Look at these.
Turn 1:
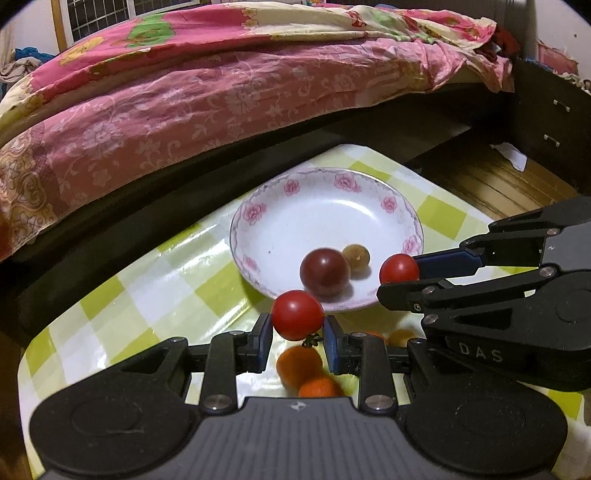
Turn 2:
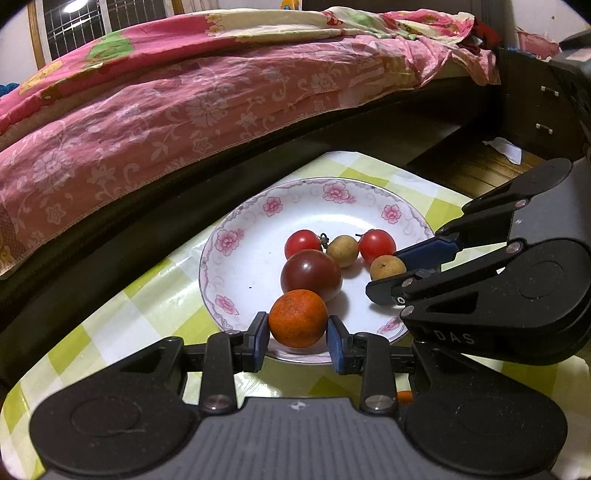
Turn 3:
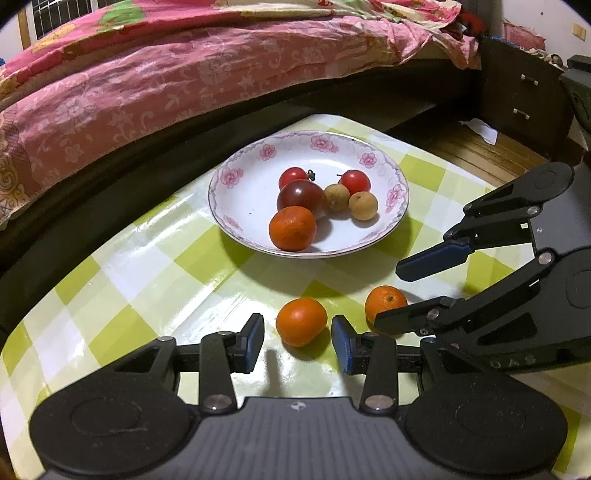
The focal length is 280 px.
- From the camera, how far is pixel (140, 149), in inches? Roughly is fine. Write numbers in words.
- ten inches
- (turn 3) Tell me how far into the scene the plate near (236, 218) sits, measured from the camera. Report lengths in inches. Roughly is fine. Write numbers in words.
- nine inches
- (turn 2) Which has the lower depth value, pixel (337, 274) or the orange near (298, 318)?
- the orange near (298, 318)
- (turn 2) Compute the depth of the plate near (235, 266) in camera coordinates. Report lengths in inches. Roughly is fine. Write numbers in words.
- nine inches
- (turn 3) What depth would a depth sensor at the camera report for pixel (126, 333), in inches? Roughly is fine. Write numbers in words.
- seven inches
